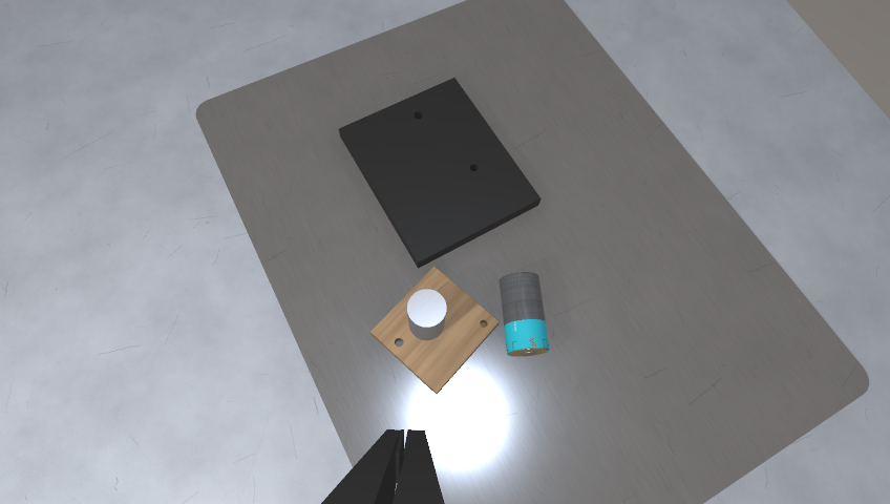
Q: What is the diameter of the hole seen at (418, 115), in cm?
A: 0.8
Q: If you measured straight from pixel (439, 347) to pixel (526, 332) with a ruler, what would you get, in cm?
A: 7.0
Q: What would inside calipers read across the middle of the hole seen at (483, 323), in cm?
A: 0.6
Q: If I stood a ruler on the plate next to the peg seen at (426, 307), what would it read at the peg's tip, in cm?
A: 4.3
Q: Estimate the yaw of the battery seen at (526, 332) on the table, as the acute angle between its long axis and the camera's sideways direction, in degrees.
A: 86
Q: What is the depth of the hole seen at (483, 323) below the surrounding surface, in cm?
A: 0.8
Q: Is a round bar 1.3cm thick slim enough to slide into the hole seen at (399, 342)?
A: no
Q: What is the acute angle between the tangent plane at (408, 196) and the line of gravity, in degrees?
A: 90
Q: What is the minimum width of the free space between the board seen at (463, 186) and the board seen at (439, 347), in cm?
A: 0.7
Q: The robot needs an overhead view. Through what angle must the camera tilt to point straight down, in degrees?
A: 22
